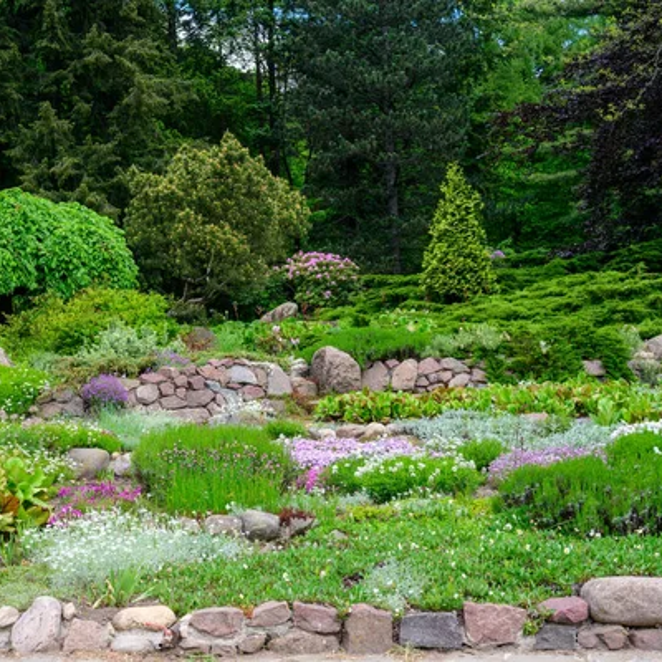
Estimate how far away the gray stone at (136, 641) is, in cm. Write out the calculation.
Endpoints: (112, 639), (160, 643)
Physical size ~ 23.9 cm
Size in pixels = sqrt((160 - 112)**2 + (643 - 639)**2) = 48 px
Focal length ~ 940 px
Depth = focal length * physical size / size in pixels = 940 * 23.9 / 48 = 468.0 cm
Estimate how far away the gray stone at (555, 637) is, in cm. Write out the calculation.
Endpoints: (535, 636), (576, 639)
Physical size ~ 20.1 cm
Size in pixels = sqrt((576 - 535)**2 + (639 - 636)**2) = 41 px
Depth = focal length * physical size / size in pixels = 940 * 20.1 / 41 = 460.8 cm
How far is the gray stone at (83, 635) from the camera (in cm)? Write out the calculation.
Endpoints: (63, 636), (110, 636)
Physical size ~ 23.6 cm
Size in pixels = 110 - 63 = 47 px
Depth = focal length * physical size / size in pixels = 940 * 23.6 / 47 = 472.0 cm
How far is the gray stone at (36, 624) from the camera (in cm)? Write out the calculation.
Endpoints: (39, 596), (38, 652)
Physical size ~ 28.0 cm
Size in pixels = sqrt((39 - 38)**2 + (652 - 596)**2) = 56 px
Depth = focal length * physical size / size in pixels = 940 * 28.0 / 56 = 470.0 cm
